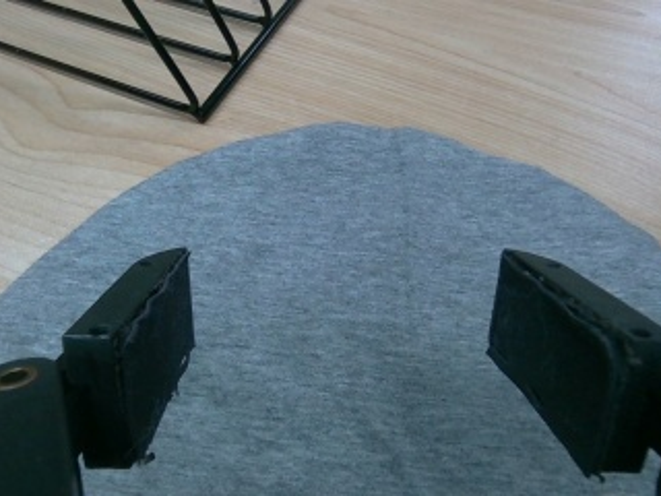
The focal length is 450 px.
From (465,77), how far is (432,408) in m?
0.14

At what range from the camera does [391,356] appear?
130 mm

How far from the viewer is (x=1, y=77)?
186 millimetres

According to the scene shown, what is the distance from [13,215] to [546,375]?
0.17 m

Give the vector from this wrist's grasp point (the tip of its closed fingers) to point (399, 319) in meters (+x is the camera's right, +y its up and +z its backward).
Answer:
(0.019, -0.015, -0.023)

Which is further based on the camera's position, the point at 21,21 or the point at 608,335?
the point at 21,21

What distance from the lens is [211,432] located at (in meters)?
0.12

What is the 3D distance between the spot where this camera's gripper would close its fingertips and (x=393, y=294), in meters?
0.03

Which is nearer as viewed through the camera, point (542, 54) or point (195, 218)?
point (195, 218)

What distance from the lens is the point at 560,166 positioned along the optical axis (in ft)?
0.57

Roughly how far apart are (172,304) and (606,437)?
74 millimetres

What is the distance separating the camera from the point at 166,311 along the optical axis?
0.265ft

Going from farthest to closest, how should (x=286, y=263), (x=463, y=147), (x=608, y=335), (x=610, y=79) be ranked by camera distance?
(x=610, y=79) > (x=463, y=147) > (x=286, y=263) > (x=608, y=335)

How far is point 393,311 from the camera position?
137 millimetres

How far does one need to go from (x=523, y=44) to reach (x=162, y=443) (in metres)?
0.22

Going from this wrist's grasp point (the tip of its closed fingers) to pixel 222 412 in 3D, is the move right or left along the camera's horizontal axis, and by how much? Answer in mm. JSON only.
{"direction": "left", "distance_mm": 31}

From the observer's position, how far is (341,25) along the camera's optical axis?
0.694 feet

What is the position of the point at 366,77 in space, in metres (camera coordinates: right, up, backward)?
(0.015, 0.074, -0.195)

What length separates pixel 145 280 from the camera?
79 mm

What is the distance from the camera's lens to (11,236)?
14.7 cm

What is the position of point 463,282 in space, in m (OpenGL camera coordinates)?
(0.041, -0.011, -0.142)

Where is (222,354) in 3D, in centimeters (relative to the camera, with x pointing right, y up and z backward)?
(-3.1, -3.1, -12.7)

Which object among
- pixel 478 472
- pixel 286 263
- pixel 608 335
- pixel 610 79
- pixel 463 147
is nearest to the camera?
pixel 608 335

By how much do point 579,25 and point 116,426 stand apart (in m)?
0.25

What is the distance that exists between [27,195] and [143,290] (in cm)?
11.6

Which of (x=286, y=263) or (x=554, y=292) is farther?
(x=286, y=263)

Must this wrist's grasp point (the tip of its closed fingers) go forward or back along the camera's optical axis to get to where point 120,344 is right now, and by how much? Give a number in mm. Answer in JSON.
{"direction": "back", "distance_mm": 51}
